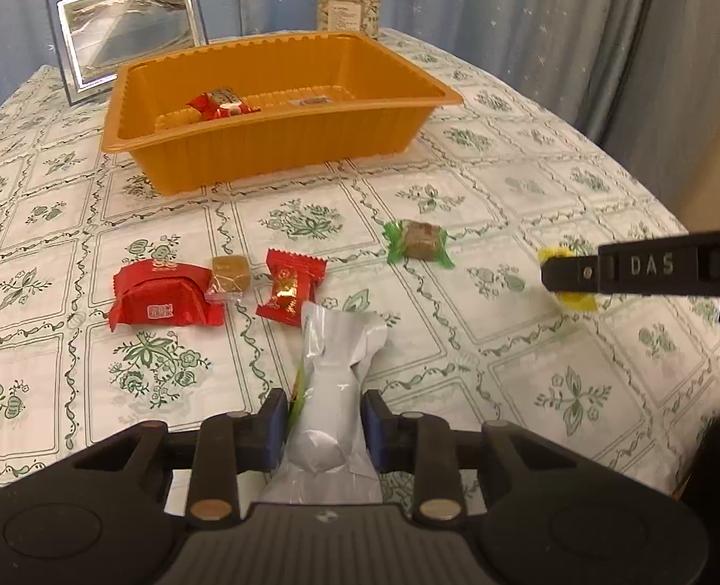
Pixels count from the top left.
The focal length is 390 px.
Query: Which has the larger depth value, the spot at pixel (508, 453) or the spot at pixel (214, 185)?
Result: That would be the spot at pixel (214, 185).
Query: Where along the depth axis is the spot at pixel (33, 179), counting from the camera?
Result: The depth is 26.6 cm.
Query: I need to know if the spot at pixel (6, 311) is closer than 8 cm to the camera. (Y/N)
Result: N.
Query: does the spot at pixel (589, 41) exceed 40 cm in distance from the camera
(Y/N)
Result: Y.
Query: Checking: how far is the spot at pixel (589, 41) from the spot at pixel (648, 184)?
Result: Estimated: 50.6 cm.
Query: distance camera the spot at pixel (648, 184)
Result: The spot at pixel (648, 184) sits about 101.5 cm away.
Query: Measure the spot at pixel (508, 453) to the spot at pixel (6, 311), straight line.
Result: approx 27.8 cm
